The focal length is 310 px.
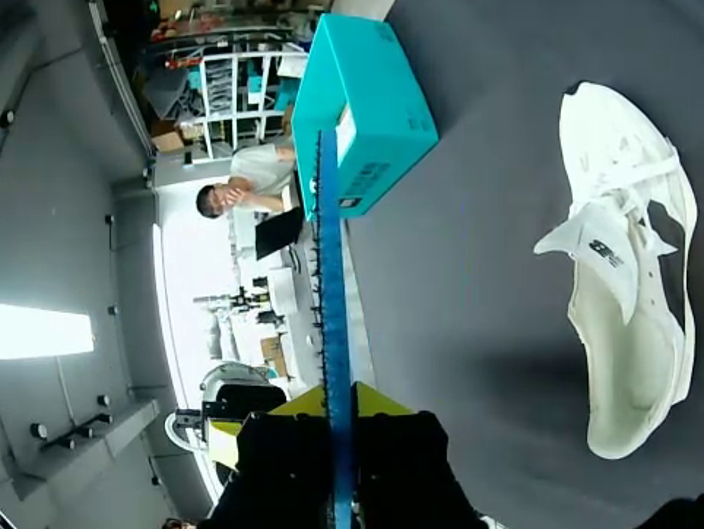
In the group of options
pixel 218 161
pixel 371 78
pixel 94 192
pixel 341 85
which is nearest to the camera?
pixel 371 78

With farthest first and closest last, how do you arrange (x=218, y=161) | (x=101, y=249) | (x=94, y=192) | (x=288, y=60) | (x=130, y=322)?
(x=218, y=161), (x=130, y=322), (x=101, y=249), (x=94, y=192), (x=288, y=60)

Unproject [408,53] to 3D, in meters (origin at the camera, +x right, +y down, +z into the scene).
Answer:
(0.102, -0.375, 0.446)

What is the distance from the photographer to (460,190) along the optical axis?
0.410 meters

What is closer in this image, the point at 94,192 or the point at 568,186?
the point at 568,186

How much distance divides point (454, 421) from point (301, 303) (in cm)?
138.8

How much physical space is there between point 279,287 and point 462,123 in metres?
1.813

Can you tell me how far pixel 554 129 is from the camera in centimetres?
24.5

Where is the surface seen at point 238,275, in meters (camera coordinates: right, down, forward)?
(-1.530, 0.145, 3.963)

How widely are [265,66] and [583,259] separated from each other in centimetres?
365.8

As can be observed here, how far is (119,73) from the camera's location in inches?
94.88

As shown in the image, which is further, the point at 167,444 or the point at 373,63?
the point at 167,444

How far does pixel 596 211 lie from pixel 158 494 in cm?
594.5

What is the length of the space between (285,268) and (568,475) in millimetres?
1970

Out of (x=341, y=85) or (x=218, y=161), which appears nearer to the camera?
(x=341, y=85)

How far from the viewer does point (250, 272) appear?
4.027 m

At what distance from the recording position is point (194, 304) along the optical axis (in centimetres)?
152.9

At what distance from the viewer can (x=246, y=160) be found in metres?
1.633

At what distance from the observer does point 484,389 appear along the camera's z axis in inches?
15.99

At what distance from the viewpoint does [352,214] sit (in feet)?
2.390

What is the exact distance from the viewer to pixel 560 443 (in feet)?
0.865

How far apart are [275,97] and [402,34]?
149.39 inches

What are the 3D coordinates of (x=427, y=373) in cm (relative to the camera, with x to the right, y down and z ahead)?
(14.9, 21.3, 56.4)
